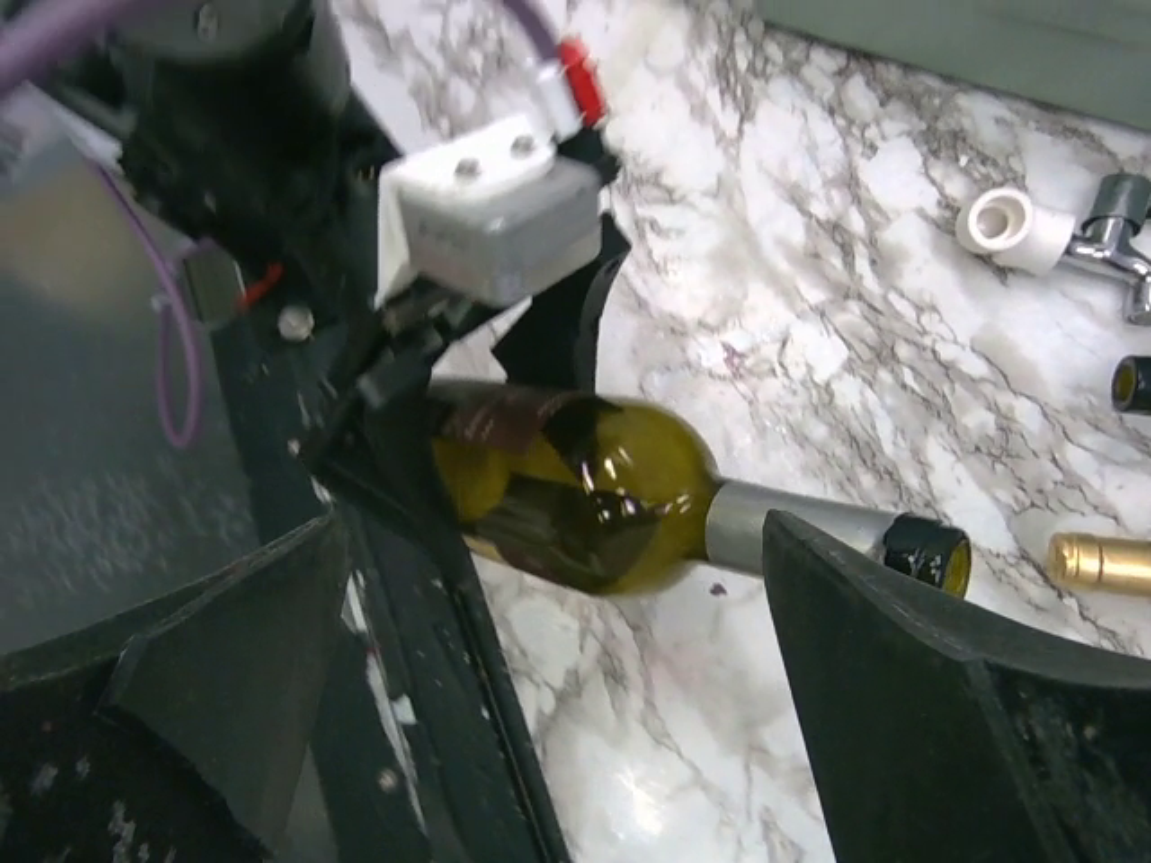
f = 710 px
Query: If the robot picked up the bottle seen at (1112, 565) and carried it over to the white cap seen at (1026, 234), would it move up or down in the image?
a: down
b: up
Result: b
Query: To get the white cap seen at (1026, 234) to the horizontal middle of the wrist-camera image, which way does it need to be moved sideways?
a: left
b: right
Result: a
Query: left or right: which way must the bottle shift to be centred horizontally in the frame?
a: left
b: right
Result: a
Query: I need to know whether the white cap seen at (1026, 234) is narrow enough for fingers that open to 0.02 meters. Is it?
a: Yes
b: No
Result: b
